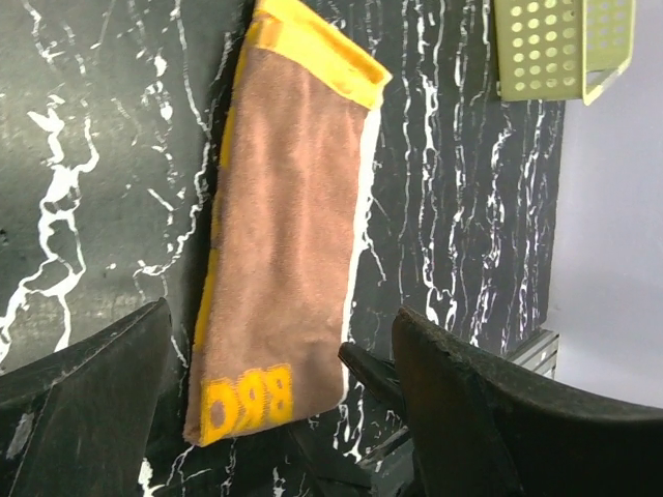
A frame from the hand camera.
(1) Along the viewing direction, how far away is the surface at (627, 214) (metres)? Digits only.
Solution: 0.709
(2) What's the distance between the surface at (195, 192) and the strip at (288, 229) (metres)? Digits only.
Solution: 0.061
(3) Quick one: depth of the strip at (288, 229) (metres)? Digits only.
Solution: 0.271
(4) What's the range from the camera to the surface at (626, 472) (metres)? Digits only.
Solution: 0.052
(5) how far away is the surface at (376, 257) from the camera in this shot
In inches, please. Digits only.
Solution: 14.8
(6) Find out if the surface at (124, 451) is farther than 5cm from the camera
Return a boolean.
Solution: True
